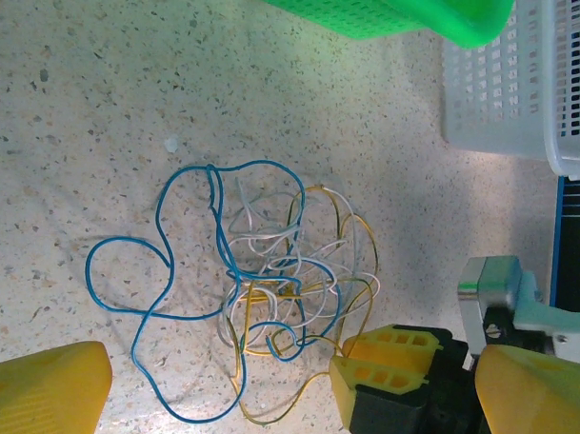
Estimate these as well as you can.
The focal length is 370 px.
Question: If the white basket at (518, 90) were nudged toward the picture's centre line, which way would it travel, right or left?
[1] right [2] left
Answer: 2

Question: Relative to the green basket at (471, 23), is the camera's pointing error a rightward one?
[1] yes [2] no
Answer: 2

Question: Which half of the picture would contain the part of the green basket at (471, 23), right or left, after a flip that keeps the left and right edges where they are?
[1] right [2] left
Answer: 1

Question: Which side of centre would the white basket at (518, 90) appear on in a copy of this photo wrongly mirrored left-to-right twice, left or right?
[1] right [2] left
Answer: 1

